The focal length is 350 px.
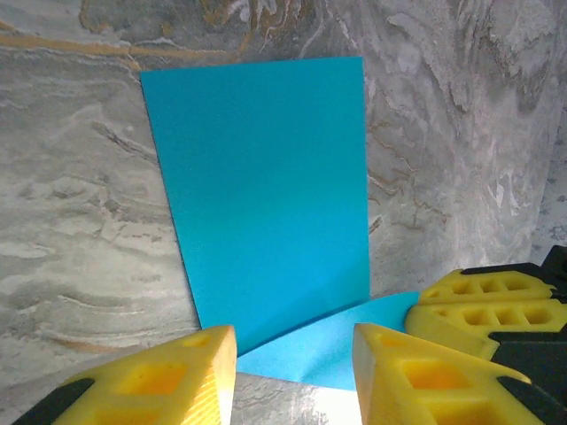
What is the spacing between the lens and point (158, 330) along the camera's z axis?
0.110 meters

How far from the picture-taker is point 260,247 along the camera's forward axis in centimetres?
13.3

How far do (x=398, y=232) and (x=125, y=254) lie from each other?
0.160m

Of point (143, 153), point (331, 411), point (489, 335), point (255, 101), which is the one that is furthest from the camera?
point (331, 411)

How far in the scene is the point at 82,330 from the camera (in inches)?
3.69

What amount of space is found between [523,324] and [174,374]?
139 millimetres

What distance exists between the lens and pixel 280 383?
15.9 cm

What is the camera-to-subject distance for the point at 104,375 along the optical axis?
0.213ft

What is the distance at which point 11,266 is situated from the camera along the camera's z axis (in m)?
0.080

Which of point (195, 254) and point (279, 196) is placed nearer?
point (195, 254)

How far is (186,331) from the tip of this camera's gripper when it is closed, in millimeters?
44

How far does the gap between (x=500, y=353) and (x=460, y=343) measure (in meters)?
0.015

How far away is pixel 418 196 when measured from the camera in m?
0.221

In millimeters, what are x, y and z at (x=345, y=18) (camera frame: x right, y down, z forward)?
(24, -80, 142)

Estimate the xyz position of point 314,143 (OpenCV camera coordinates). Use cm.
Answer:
(1.1, -2.8, 14.3)

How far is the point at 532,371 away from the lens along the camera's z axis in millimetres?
136

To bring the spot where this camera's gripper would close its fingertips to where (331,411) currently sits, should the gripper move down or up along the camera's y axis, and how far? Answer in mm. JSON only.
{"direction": "down", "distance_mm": 79}

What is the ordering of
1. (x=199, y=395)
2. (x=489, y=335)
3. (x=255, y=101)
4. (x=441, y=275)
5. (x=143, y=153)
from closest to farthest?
(x=199, y=395) → (x=143, y=153) → (x=255, y=101) → (x=489, y=335) → (x=441, y=275)

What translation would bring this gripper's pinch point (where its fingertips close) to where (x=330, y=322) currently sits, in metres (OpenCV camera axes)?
(0.018, 0.016, 0.068)

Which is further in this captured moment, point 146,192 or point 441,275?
point 441,275

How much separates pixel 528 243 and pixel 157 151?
0.571 m

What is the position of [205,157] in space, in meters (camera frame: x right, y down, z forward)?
(-0.026, -0.018, 0.109)

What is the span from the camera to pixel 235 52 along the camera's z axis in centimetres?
11.0

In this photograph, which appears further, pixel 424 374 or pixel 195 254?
pixel 195 254

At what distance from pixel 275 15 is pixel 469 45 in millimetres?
176

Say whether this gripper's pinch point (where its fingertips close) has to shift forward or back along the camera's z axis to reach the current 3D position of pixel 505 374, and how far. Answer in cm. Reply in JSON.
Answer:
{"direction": "back", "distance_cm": 3.0}

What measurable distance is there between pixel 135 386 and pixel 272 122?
3.61 inches
